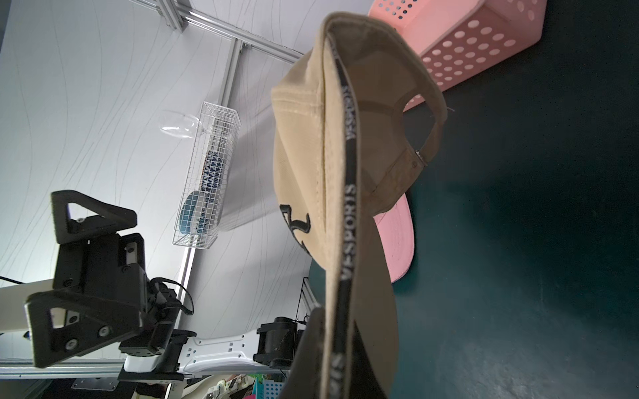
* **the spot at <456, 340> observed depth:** 9.0 inches.
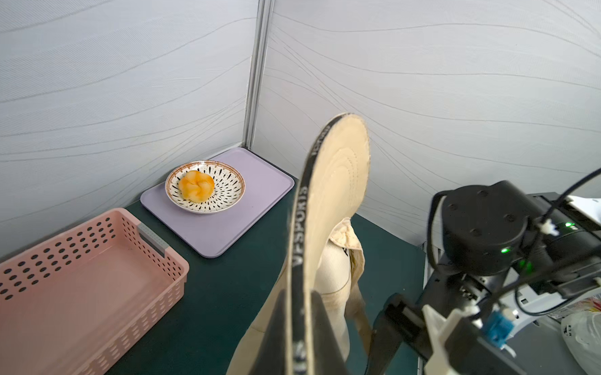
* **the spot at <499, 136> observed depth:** 21.2 inches.
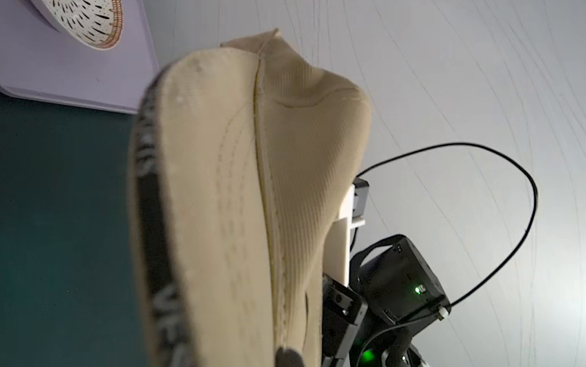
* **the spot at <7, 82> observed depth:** 14.1 inches.
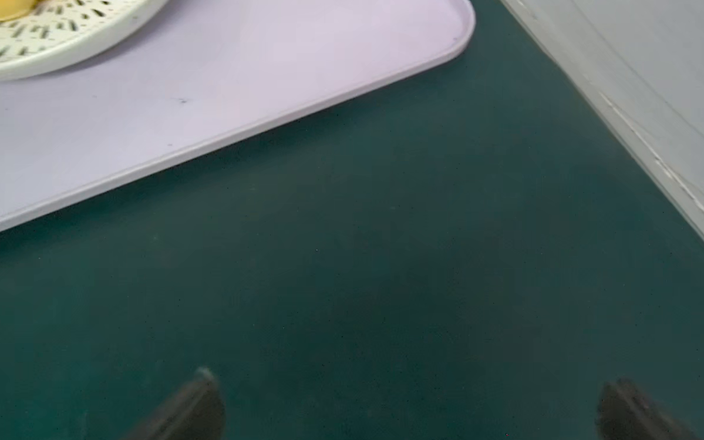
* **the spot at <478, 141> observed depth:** 8.9 inches.
